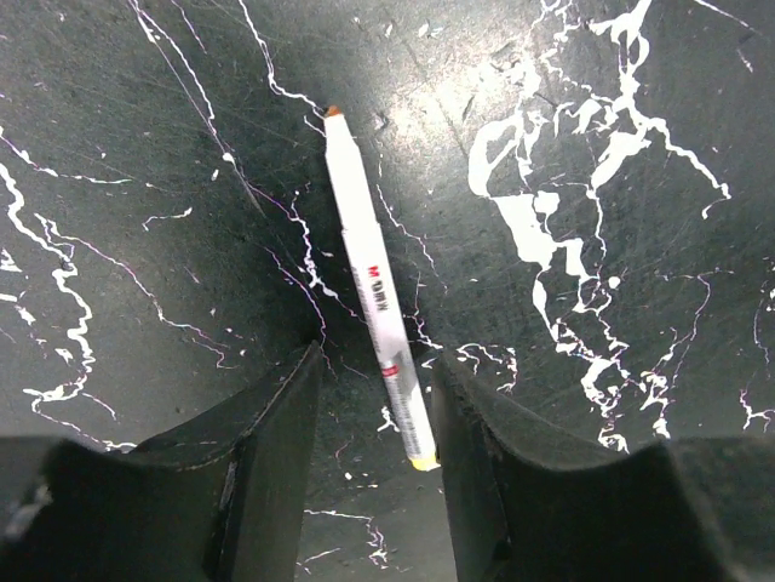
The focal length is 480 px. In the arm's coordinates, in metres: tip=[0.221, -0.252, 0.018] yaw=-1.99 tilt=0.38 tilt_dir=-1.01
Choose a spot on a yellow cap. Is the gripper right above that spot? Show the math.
Yellow cap: pixel (426, 463)
Spot straight below the gripper: (373, 354)
Offset right in the picture ≈ 0.018 m
Offset up in the picture ≈ -0.049 m
Picture right, in the arm's axes = (cos(yaw), sin(yaw)) = (cos(-1.99), sin(-1.99)) = (-0.407, -0.913)
Picture up, in the arm's axes = (-sin(yaw), cos(yaw)) = (0.913, -0.407)
Move = offset right * picture right + offset up * picture up = 0.018 * (-0.407, -0.913) + (-0.049) * (0.913, -0.407) = (-0.052, 0.004) m
Target = tip + move = (0.221, -0.252) + (-0.052, 0.004) = (0.169, -0.248) m
Distance to move = sqrt((-0.052)^2 + 0.004^2) = 0.052 m
Lined up (within 0.02 m)? 0.052 >= 0.02, so no
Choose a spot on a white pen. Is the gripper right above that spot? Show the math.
White pen: pixel (361, 233)
Spot straight below the gripper: (373, 354)
Offset right in the picture ≈ -0.003 m
Offset up in the picture ≈ 0.042 m
Picture right, in the arm's axes = (cos(yaw), sin(yaw)) = (cos(-1.99), sin(-1.99)) = (-0.407, -0.913)
Picture up, in the arm's axes = (-sin(yaw), cos(yaw)) = (0.913, -0.407)
Move = offset right * picture right + offset up * picture up = -0.003 * (-0.407, -0.913) + 0.042 * (0.913, -0.407) = (0.040, -0.014) m
Target = tip + move = (0.221, -0.252) + (0.040, -0.014) = (0.261, -0.266) m
Distance to move = sqrt(0.040^2 + (-0.014)^2) = 0.042 m
Lined up (within 0.02 m)? 0.042 >= 0.02, so no
